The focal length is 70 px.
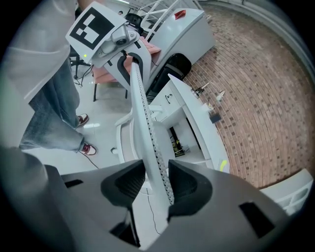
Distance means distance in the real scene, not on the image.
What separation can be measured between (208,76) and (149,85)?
0.886 m

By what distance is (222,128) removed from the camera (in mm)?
813

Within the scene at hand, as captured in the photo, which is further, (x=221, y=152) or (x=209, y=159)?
(x=221, y=152)

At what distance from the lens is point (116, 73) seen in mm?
124

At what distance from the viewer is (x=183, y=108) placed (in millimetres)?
647

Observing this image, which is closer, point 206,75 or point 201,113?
point 201,113

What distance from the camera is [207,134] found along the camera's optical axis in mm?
563

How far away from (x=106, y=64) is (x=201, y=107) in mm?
951

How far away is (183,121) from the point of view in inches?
44.21

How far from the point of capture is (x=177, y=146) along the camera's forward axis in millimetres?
1277

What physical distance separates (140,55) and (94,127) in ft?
3.194

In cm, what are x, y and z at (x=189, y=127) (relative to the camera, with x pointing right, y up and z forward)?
(46.5, -6.2, 105.6)

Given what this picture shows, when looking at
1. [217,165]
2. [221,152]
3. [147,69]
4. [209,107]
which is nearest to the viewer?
[147,69]

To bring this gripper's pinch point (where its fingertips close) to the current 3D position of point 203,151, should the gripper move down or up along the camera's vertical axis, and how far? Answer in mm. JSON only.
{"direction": "down", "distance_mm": 172}

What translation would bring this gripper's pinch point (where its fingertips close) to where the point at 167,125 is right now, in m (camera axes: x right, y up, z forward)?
(0.144, 0.028, 1.023)

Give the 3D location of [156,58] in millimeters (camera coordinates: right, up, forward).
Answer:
(-23, 799, 731)

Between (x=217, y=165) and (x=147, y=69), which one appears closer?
(x=147, y=69)

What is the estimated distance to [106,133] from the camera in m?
0.783

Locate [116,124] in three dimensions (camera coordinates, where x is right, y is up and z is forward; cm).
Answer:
(-34.3, -0.9, 55.3)

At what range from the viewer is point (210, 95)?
885 millimetres

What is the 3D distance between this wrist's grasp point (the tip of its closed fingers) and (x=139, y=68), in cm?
17.1

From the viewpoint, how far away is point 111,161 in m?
0.689

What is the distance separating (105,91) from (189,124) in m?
1.412

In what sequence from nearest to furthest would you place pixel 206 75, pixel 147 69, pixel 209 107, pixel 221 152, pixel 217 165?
pixel 147 69 < pixel 217 165 < pixel 221 152 < pixel 209 107 < pixel 206 75

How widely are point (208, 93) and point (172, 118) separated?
65.5 cm

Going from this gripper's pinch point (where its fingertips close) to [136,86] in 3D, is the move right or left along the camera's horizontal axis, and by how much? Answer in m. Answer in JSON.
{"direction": "left", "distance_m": 0.029}

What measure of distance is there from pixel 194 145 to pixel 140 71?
1128mm
